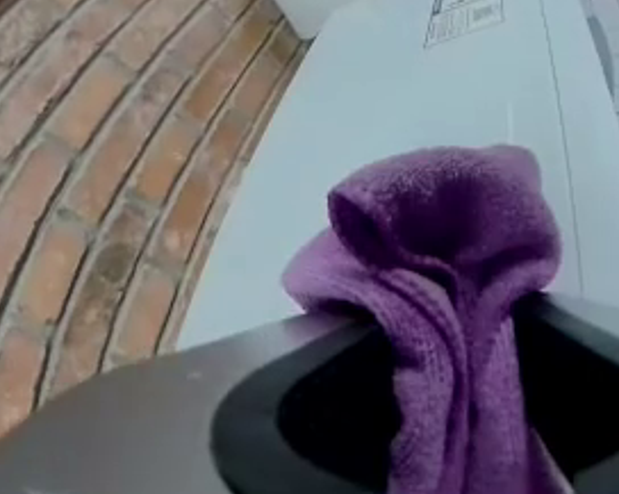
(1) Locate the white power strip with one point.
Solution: no white power strip in this image
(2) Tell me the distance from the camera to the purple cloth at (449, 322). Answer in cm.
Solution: roughly 9.2 centimetres
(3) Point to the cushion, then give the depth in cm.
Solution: cushion not found
